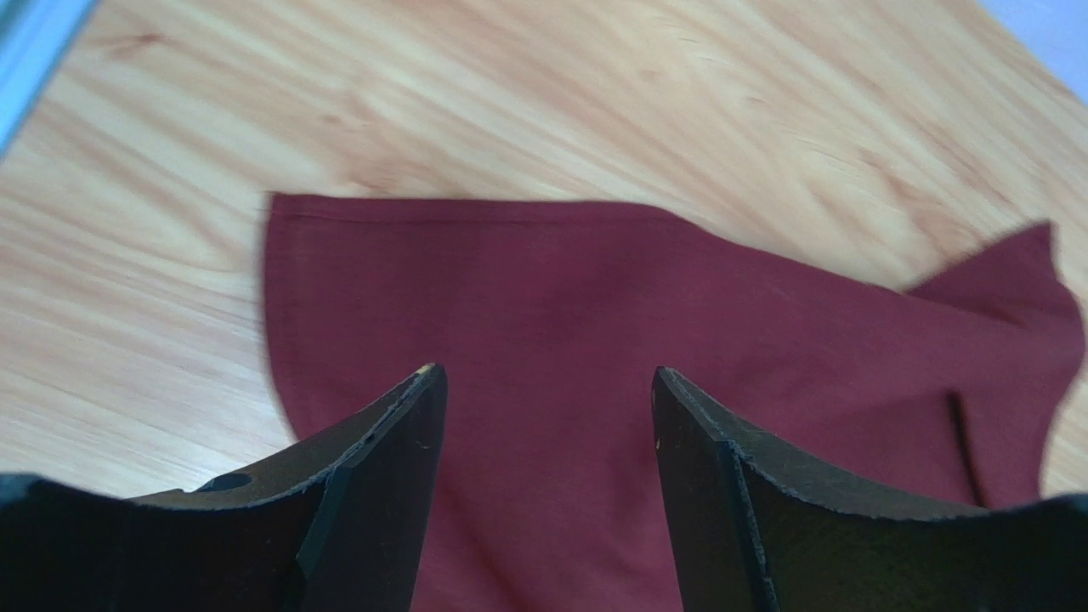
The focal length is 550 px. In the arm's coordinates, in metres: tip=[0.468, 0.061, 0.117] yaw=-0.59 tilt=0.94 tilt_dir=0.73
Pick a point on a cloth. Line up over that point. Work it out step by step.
Cloth: at (557, 296)
Where the gripper would land: (478, 358)
Error right in the picture ~ 0.035 m
Error up in the picture ~ 0.028 m
Picture right, in the arm's axes = (cos(yaw), sin(yaw)) = (cos(-0.59), sin(-0.59)) = (0.831, -0.556)
Picture up, in the arm's axes = (-sin(yaw), cos(yaw)) = (0.556, 0.831)
Move = error right * picture right + error up * picture up = 0.035 * (0.831, -0.556) + 0.028 * (0.556, 0.831) = (0.045, 0.004) m
Target = tip + move = (0.468, 0.061) + (0.045, 0.004) = (0.513, 0.065) m
Length of the move = sqrt(0.045**2 + 0.004**2) = 0.045 m
Lined up already (within 0.02 m)? 0.045 >= 0.02, so no
